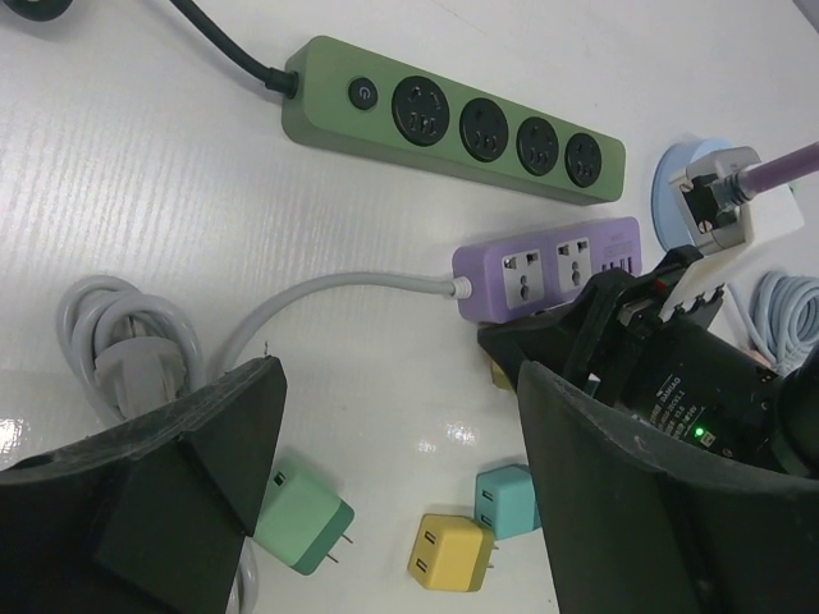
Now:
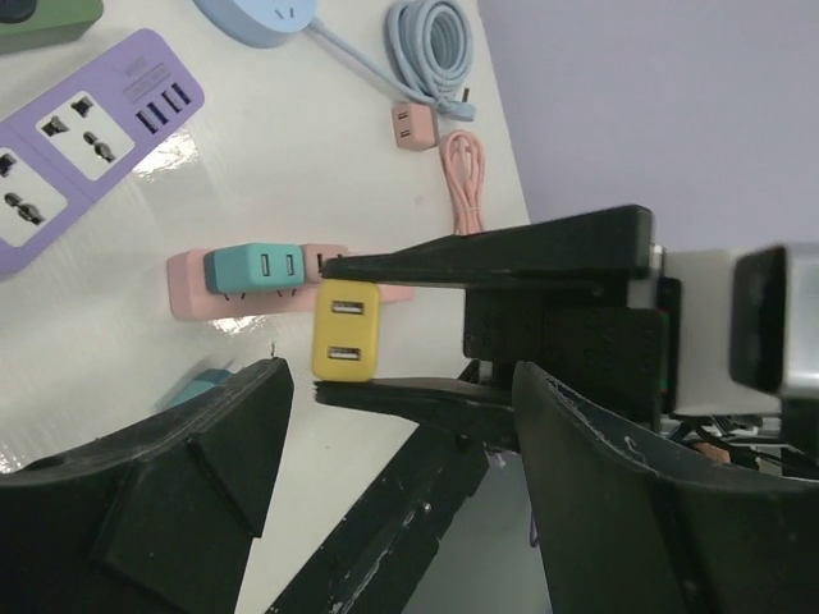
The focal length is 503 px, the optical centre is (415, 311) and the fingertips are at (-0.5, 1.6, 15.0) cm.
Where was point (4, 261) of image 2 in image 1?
[499, 315]
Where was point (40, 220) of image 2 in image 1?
[526, 299]
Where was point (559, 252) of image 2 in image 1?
out of view
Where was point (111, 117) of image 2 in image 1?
[590, 259]
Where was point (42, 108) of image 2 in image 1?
[564, 236]
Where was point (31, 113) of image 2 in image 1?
[558, 235]
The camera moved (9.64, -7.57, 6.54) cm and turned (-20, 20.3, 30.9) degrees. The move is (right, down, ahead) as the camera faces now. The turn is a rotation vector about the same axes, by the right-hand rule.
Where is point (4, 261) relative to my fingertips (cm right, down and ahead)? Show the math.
In image 1: (499, 315)
Lens distortion: small
Without the rotation = (499, 315) rotated by (20, -20.3, -30.9) degrees = (265, 141)
Disparity in x = 265 - 4 = 261 px
Pixels from centre = 265 - 415 = -150 px
Depth = (focal length · move right - pixels from centre · move ahead) / disparity = (503 · 9.64 - (-150) · 6.54) / 261 = (4848.92 - (-981)) / 261 = 5829.92 / 261 = 22.3 cm
Right of the camera ≈ -18.5 cm
Down from the camera ≈ -2.3 cm
Offset = (right, down, depth) - fingertips = (-18.5, -2.3, 22.3) - (-0.5, 1.6, 15.0) = (-18.0, -3.9, 7.3) cm
Would the fingertips close on that exact spot? no
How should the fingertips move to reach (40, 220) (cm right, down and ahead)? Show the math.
In image 1: (526, 299)
Lens distortion: small
Without the rotation = (526, 299) rotated by (20, -20.3, -30.9) degrees = (281, 111)
Disparity in x = 281 - 40 = 241 px
Pixels from centre = 281 - 415 = -134 px
Depth = (focal length · move right - pixels from centre · move ahead) / disparity = (503 · 9.64 - (-134) · 6.54) / 241 = (4848.92 - (-876.36)) / 241 = 5725.28 / 241 = 23.8 cm
Right of the camera ≈ -18.0 cm
Down from the camera ≈ -4.4 cm
Offset = (right, down, depth) - fingertips = (-18.0, -4.4, 23.8) - (-0.5, 1.6, 15.0) = (-17.5, -6.0, 8.8) cm
Would the fingertips close on that exact spot? no
